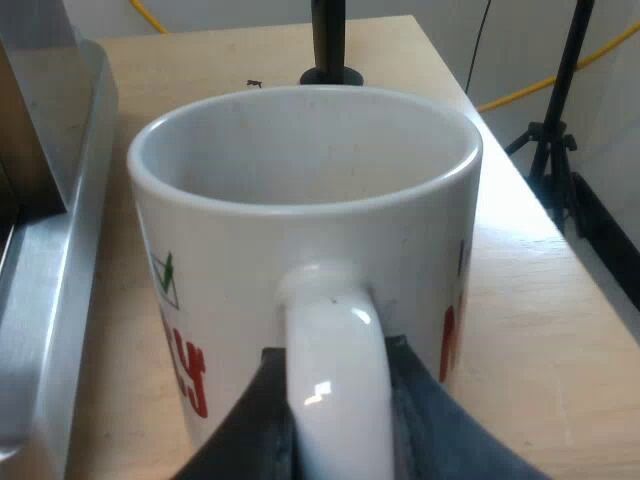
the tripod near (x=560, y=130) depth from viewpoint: 105.6 cm
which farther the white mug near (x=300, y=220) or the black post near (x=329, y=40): the black post
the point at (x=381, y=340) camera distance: 9.9 cm
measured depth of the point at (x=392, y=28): 57.1 cm
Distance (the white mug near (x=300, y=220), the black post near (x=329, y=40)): 35.8 cm
